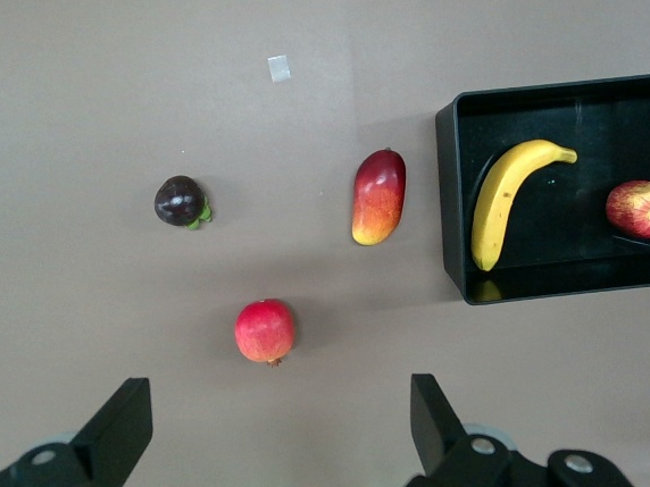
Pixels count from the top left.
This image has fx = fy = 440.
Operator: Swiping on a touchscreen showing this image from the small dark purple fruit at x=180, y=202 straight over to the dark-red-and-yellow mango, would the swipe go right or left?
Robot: right
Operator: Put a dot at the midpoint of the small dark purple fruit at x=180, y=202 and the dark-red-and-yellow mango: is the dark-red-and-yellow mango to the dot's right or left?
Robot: right
